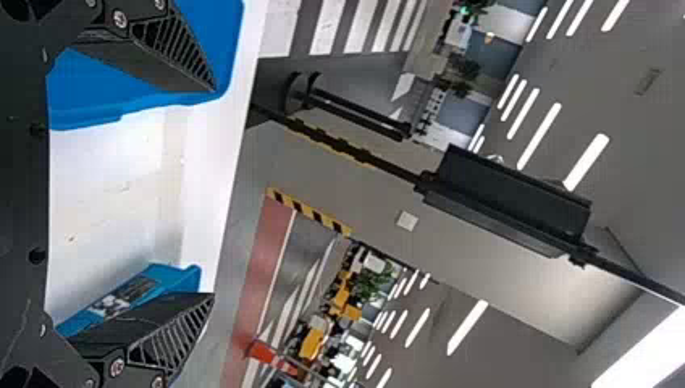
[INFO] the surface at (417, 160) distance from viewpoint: 9 ft
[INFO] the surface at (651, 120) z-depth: 10 ft
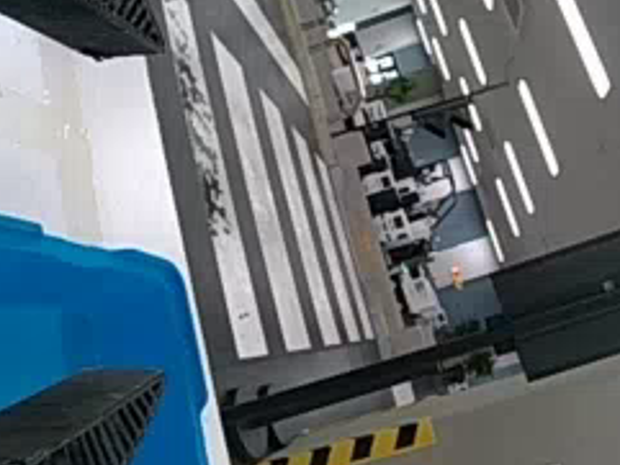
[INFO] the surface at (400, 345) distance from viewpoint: 24 ft
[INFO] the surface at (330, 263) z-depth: 18 ft
